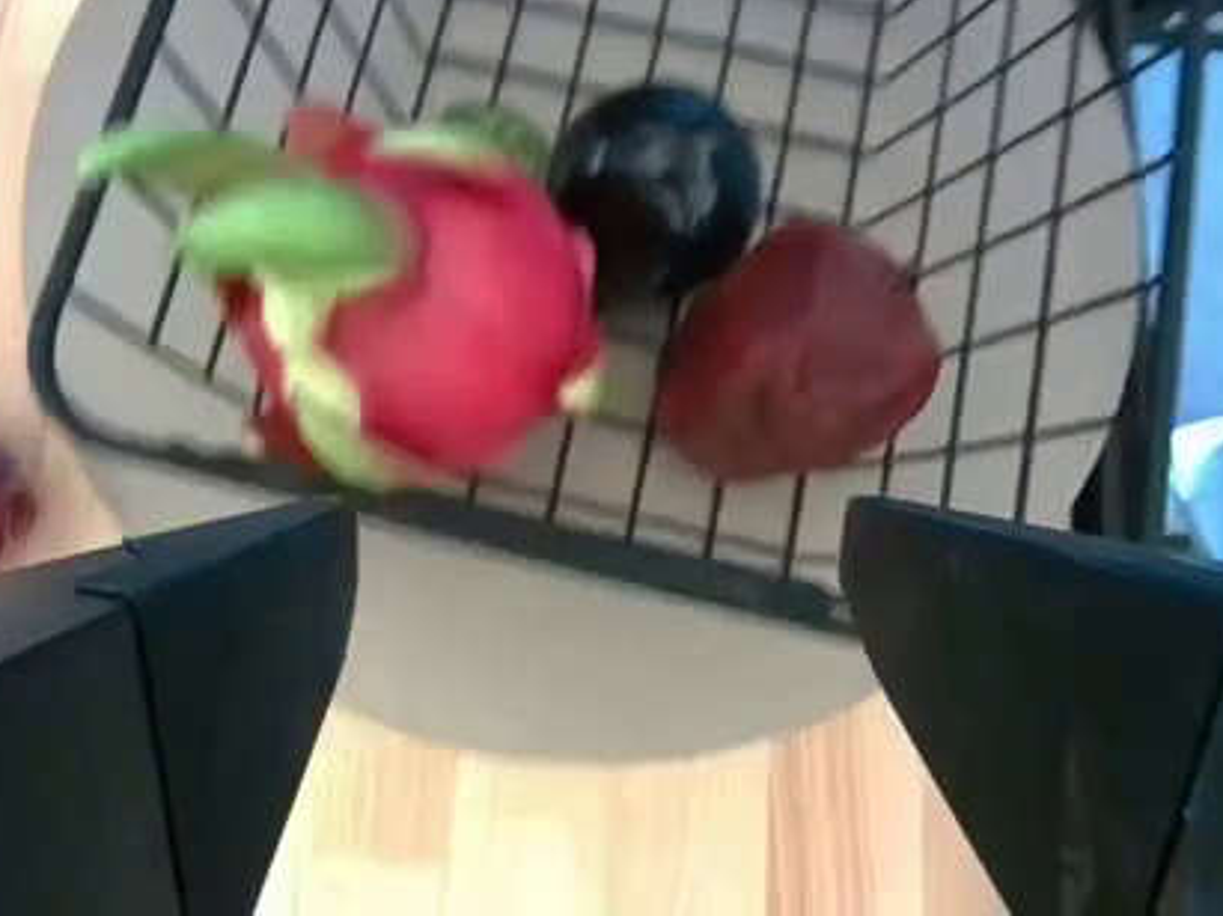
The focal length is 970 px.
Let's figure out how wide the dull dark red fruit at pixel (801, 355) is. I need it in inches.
3.1in.
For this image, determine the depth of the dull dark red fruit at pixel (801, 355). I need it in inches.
10.0in.
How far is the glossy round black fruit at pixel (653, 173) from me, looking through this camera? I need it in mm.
278mm.
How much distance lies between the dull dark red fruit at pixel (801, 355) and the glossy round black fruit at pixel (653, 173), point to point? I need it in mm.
69mm.
